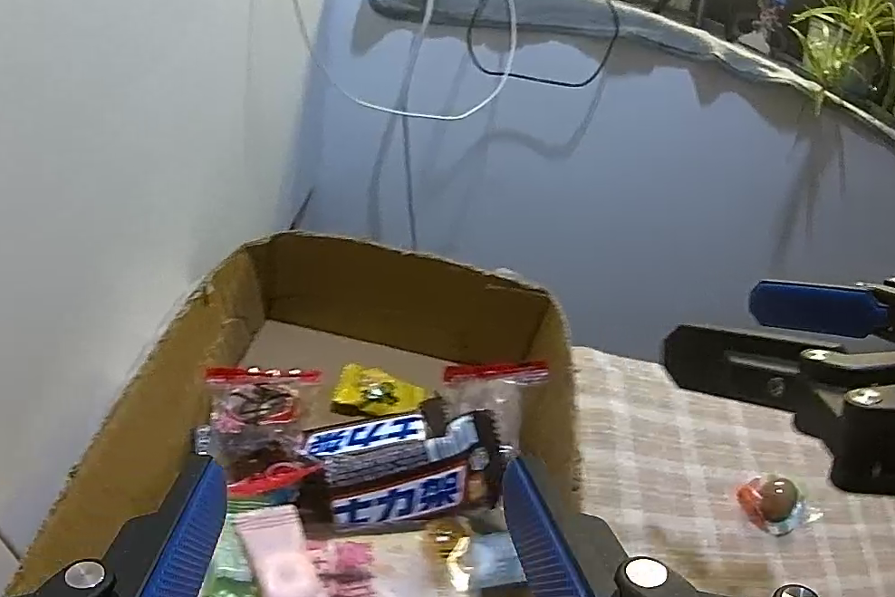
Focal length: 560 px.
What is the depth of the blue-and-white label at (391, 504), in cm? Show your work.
Physical span ≈ 5.2 cm
Opposite edges: (334, 519), (465, 485)
Span in the image = √((465 − 334)² + (519 − 485)²) = 135 px
Depth = focal length × physical span / span in the image = 560 × 5.2 / 135 = 21.6 cm
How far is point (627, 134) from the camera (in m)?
0.630
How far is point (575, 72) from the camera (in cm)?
59.6
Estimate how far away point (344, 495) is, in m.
0.207
